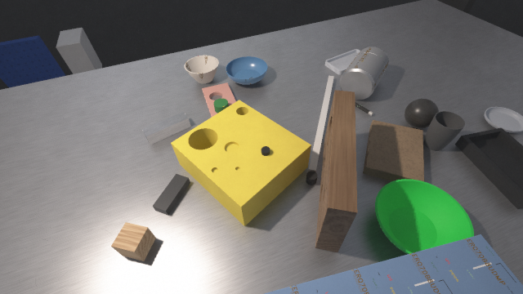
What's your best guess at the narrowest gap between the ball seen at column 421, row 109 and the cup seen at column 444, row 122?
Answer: roughly 0.6 centimetres
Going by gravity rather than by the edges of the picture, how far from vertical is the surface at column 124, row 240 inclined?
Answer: roughly 90°
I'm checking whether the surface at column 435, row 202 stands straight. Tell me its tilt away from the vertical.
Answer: roughly 35°
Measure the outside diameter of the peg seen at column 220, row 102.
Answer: roughly 3.0 centimetres
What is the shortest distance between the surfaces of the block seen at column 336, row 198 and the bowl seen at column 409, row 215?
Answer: roughly 4.2 centimetres
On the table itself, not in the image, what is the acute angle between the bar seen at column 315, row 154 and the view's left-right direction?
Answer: roughly 74°
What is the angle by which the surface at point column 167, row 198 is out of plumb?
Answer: roughly 90°
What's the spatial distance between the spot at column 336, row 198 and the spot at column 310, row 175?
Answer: roughly 14.1 centimetres
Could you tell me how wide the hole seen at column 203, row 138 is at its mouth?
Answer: roughly 4.9 centimetres
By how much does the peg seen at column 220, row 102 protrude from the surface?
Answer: roughly 1.7 centimetres
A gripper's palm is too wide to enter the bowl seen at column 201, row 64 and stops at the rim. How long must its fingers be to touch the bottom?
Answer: roughly 3.7 centimetres
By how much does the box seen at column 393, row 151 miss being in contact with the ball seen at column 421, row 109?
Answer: roughly 0.8 centimetres
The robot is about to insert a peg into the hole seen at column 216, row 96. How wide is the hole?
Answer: roughly 3.1 centimetres
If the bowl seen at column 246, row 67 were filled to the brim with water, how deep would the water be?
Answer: roughly 2.5 centimetres
